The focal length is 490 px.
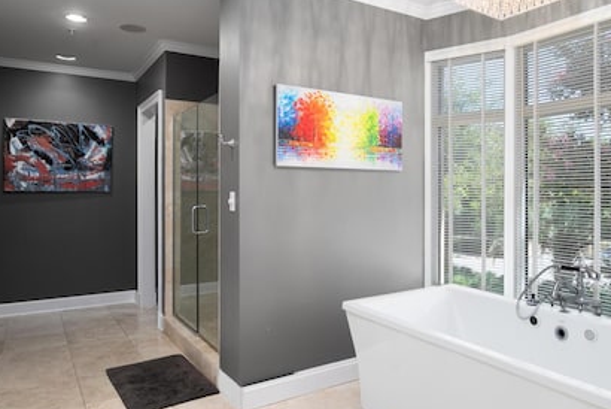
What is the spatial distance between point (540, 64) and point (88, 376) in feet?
12.1

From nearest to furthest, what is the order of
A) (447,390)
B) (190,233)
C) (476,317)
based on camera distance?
1. (447,390)
2. (476,317)
3. (190,233)

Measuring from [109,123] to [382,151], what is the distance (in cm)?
355

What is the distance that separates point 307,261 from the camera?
3200 mm

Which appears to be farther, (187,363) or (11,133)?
(11,133)

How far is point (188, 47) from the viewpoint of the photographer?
467 cm

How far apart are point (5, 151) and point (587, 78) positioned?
5277 mm

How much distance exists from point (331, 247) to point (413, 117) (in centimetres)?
118

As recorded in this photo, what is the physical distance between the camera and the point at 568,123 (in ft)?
9.23

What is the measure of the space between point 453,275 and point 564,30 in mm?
1802

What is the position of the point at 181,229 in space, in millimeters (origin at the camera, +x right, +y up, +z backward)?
(-1083, -213, -4465)

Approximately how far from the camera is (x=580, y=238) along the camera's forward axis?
2.76m

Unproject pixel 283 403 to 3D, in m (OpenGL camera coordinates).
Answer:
(-0.12, -1.21, -3.05)

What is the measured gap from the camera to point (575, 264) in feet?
8.99

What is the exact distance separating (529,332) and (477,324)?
1.15 feet

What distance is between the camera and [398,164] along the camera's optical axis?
3541 mm

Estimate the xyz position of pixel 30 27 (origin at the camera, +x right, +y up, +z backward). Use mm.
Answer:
(-2242, 1455, -4232)

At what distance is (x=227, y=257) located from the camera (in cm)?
317

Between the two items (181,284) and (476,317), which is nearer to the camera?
(476,317)

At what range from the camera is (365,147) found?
11.1 feet

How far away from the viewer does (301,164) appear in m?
3.13

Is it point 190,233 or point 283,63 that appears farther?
point 190,233

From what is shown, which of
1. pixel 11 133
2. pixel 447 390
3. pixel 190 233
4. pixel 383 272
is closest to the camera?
pixel 447 390
